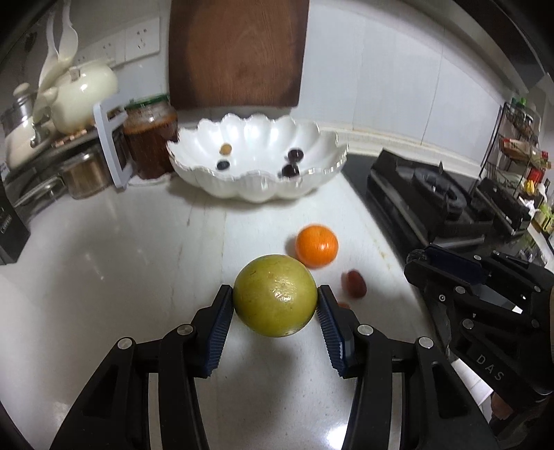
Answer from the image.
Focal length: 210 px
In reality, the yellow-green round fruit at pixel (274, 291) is 4 cm wide.
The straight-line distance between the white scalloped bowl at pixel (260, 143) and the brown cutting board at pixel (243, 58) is 19 cm.
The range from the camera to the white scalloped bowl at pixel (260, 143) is 42 cm.
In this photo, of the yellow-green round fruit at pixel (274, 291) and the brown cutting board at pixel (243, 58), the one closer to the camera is the yellow-green round fruit.
